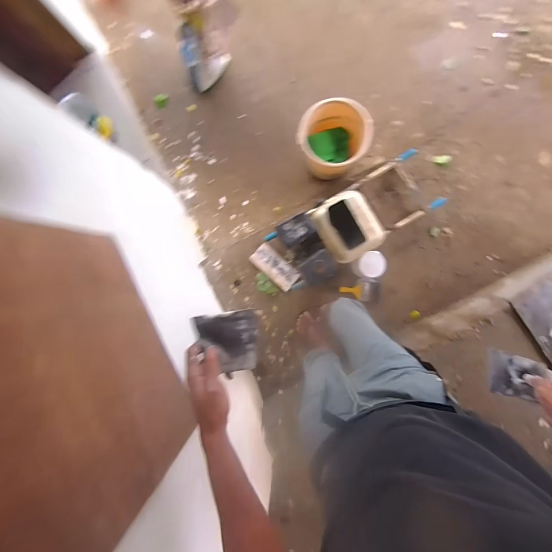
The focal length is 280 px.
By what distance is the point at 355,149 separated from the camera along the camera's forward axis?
1322mm

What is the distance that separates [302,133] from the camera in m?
1.258

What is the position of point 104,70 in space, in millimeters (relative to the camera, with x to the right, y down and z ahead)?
(-975, -1169, 1538)

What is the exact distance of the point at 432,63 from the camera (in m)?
1.509

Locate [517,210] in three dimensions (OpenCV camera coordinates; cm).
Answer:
(111.8, -30.5, 127.9)

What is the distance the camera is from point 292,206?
1.494 metres

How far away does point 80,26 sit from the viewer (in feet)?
4.682

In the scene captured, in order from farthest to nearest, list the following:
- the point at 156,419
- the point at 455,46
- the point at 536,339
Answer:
1. the point at 455,46
2. the point at 536,339
3. the point at 156,419

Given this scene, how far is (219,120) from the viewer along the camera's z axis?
5.117 feet

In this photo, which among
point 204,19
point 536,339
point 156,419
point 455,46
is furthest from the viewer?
point 455,46

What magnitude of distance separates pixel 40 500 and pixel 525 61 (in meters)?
2.360

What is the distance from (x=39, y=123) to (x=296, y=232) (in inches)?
31.18

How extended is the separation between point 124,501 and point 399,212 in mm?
1353

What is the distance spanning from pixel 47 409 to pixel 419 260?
139.0 cm

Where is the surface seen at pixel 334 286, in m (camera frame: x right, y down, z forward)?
(0.285, 0.048, 1.360)

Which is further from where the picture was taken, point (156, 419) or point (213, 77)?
point (213, 77)

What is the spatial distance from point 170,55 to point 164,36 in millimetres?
99

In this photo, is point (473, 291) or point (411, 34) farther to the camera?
point (411, 34)

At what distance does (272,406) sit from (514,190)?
1.530 metres

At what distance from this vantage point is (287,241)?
0.998m

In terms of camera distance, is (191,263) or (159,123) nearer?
(191,263)

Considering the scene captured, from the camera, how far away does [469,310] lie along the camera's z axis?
1.209 meters

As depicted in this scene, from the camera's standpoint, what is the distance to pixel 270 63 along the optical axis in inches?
55.09
